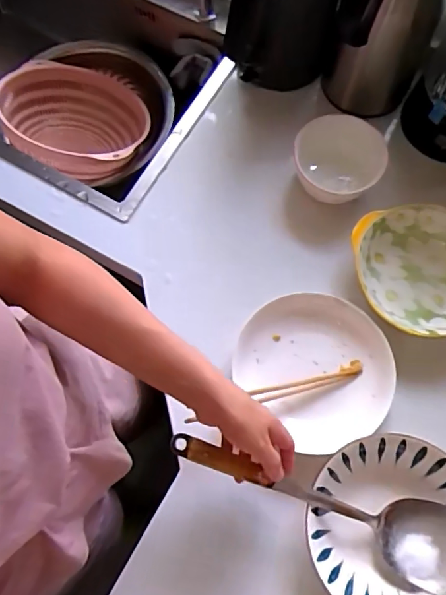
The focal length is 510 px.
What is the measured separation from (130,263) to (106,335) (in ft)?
0.87

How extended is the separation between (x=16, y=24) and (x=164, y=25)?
459 millimetres

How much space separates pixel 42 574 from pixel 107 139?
821 millimetres

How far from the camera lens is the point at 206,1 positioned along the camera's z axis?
0.86m

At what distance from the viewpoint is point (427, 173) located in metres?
0.80

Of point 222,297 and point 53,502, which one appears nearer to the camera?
point 53,502

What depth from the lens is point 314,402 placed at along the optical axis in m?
0.67

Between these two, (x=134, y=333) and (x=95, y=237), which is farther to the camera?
(x=95, y=237)

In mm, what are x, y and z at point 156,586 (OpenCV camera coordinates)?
(-80, 344, 601)

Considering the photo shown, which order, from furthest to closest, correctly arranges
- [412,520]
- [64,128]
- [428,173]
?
1. [64,128]
2. [428,173]
3. [412,520]

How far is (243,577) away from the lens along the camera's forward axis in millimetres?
603

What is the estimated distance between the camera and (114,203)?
0.76 m

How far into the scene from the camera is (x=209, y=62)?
903 millimetres

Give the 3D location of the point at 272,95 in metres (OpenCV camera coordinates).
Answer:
(0.080, -0.329, 0.825)

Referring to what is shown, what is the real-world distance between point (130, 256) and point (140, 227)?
0.05 metres

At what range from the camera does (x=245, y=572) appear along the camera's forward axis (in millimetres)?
604

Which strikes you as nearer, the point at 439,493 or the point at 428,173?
the point at 439,493

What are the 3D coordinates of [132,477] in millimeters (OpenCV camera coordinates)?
(-216, 430, 1202)

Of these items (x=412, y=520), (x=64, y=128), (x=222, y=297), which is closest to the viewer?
(x=412, y=520)

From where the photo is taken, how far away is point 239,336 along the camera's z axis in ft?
2.28

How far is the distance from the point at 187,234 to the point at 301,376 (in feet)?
0.88

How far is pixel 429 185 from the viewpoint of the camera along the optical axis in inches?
31.58

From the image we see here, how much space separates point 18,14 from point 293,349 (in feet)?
3.23
